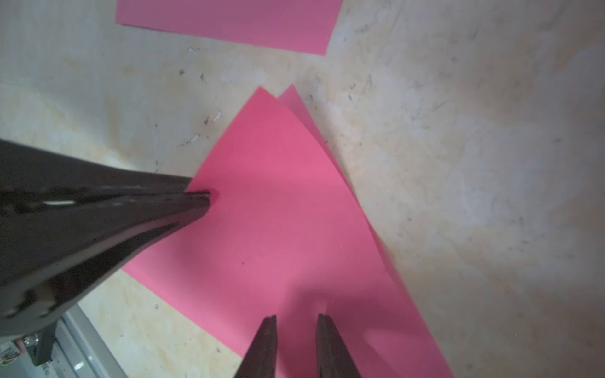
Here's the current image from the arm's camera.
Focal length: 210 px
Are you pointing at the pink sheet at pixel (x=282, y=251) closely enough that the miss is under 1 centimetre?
nope
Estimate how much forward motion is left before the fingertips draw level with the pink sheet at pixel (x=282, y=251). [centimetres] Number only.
1.5
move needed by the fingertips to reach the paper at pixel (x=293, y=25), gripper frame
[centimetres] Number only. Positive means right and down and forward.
[-0.4, -11.2, 6.1]
